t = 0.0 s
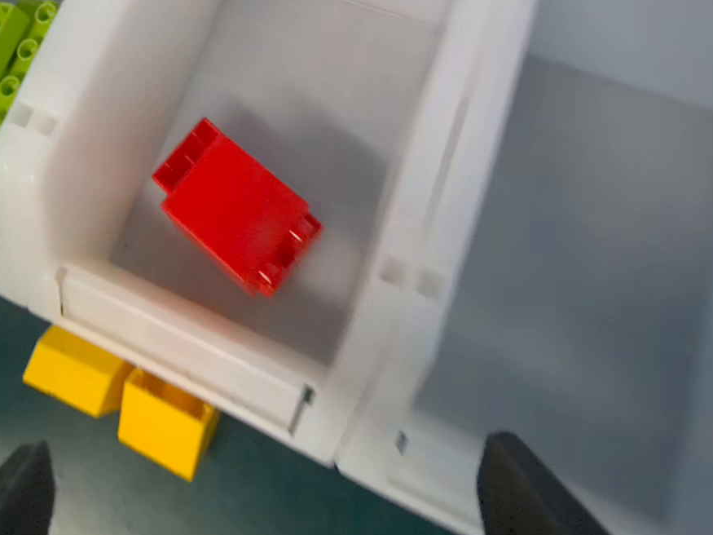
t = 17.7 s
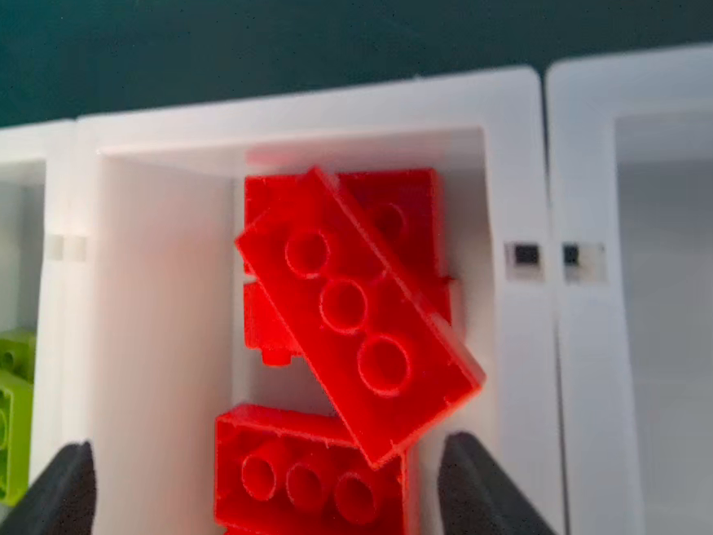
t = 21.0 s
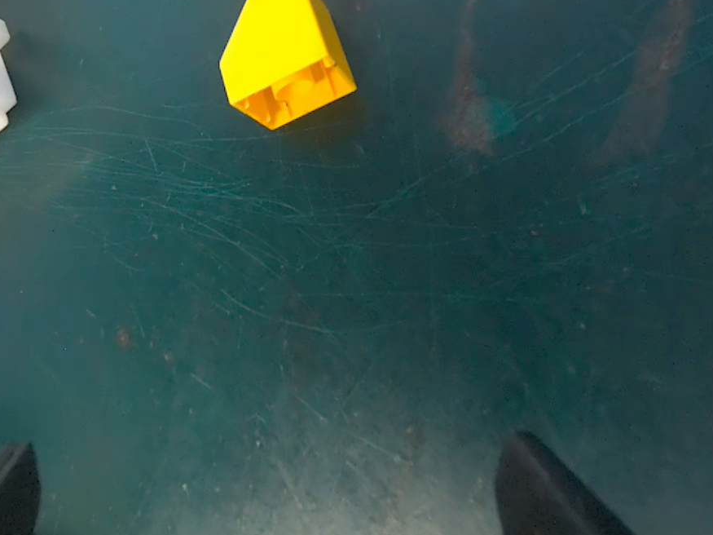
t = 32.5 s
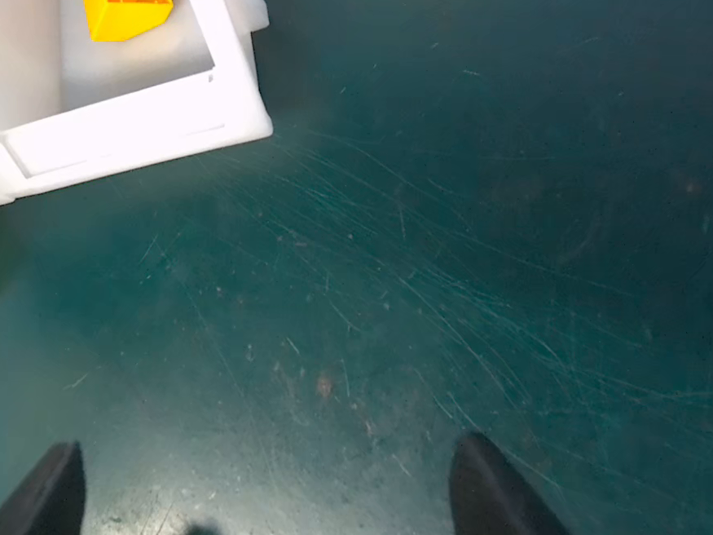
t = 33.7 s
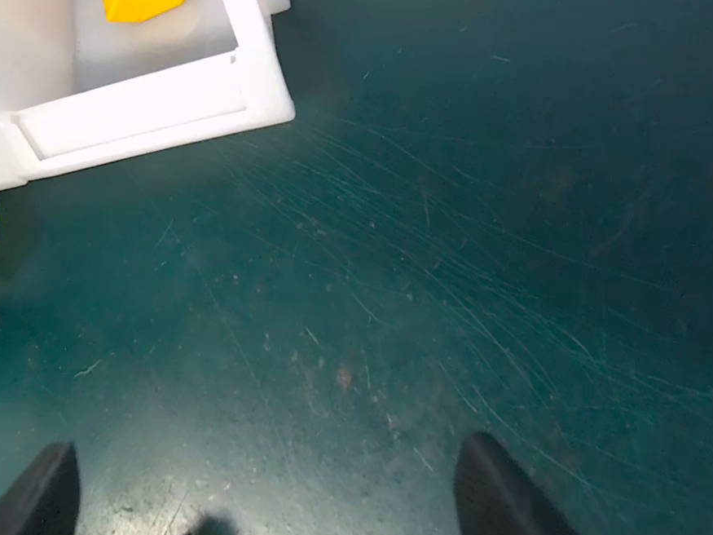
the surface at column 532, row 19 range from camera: 20.5 centimetres.
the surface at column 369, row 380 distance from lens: 21.0 centimetres.
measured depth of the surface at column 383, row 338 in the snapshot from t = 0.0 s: 15.4 centimetres.
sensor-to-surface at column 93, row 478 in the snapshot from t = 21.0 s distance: 19.1 centimetres.
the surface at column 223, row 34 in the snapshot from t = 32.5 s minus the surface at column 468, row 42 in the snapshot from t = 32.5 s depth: -4.4 centimetres.
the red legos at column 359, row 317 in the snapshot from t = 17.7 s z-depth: 14.5 centimetres.
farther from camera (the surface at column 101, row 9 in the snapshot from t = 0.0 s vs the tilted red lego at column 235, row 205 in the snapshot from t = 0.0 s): The tilted red lego at column 235, row 205 in the snapshot from t = 0.0 s.
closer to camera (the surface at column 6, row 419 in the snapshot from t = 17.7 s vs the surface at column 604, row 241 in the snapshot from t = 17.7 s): The surface at column 604, row 241 in the snapshot from t = 17.7 s.
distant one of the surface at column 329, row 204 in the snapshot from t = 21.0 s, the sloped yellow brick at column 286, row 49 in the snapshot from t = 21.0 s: The surface at column 329, row 204 in the snapshot from t = 21.0 s.
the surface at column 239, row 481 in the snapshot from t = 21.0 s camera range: 17.9 centimetres.
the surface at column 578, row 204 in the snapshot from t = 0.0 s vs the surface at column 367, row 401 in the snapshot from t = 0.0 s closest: The surface at column 367, row 401 in the snapshot from t = 0.0 s.
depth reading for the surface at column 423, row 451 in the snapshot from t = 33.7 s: 20.7 centimetres.
